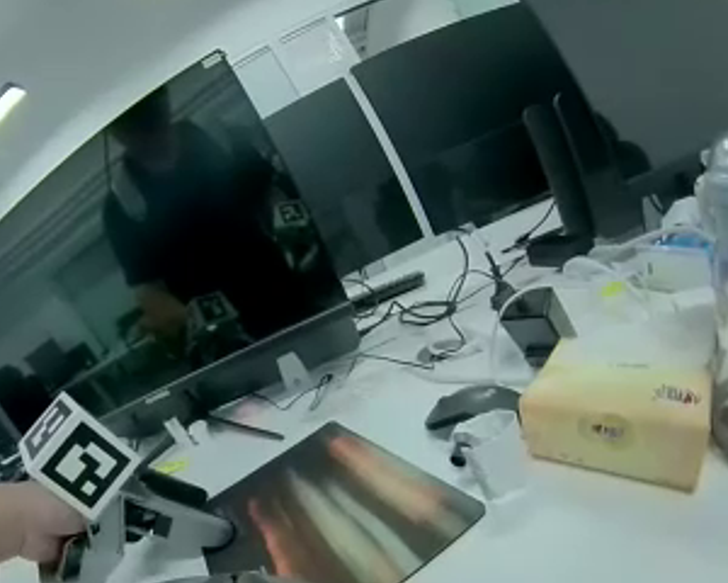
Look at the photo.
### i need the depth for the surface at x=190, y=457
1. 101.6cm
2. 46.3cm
2

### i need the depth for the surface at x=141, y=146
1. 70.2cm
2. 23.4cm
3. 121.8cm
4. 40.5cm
4

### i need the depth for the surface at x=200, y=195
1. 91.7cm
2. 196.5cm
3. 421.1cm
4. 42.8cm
4

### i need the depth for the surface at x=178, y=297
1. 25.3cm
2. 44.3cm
2

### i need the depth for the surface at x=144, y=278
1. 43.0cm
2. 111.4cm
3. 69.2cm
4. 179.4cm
1

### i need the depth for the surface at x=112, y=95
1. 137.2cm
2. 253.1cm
2

